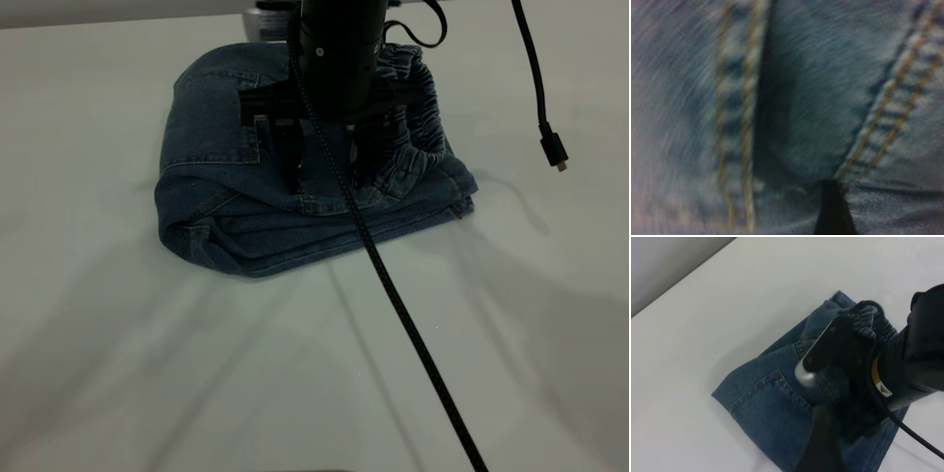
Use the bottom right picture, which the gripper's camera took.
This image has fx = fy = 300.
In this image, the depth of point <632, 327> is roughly 48.1 centimetres.
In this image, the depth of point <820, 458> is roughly 8.7 centimetres.
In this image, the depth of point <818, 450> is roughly 9.2 centimetres.
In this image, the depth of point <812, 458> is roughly 8.8 centimetres.
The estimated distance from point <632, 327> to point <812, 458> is 47.7 centimetres.
